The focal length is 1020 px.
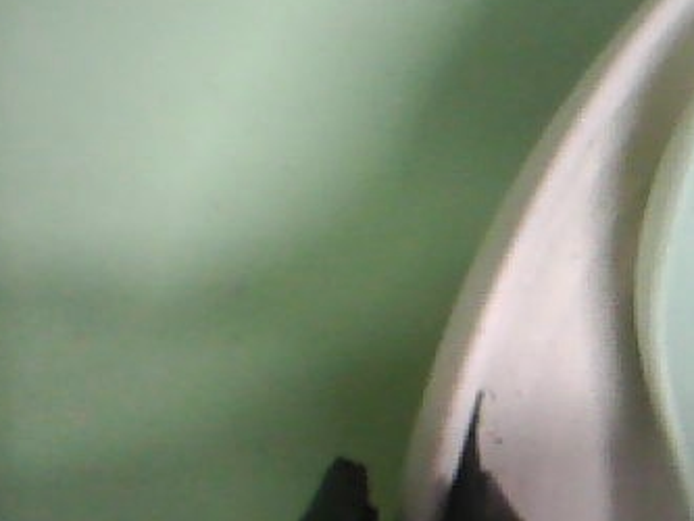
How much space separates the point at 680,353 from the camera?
15.8 cm

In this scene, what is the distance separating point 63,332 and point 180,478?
0.03m

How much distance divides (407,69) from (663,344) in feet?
0.20

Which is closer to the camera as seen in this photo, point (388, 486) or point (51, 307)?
point (51, 307)

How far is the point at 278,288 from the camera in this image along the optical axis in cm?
15.3

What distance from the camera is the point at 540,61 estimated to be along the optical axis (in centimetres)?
18.1

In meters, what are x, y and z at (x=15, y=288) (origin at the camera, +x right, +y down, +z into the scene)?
(-0.042, 0.004, 0.134)

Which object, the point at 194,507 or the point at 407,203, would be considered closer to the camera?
the point at 194,507

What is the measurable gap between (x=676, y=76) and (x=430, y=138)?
0.131 feet

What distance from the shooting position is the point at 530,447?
0.487 feet

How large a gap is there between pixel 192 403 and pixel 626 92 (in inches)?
2.94

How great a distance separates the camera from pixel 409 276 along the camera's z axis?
16.5 cm

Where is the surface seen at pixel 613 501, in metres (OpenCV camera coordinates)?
(0.042, 0.038, 0.157)

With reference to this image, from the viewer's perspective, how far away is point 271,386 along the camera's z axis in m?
0.15

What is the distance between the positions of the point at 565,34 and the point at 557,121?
0.162 feet

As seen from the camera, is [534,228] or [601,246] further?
[601,246]

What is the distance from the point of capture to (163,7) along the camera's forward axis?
0.478ft

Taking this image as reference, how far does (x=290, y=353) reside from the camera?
15.4cm

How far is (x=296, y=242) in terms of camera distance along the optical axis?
0.509 ft

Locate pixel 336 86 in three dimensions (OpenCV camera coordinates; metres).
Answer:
(-0.002, -0.027, 0.160)

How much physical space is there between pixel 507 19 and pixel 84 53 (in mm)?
74
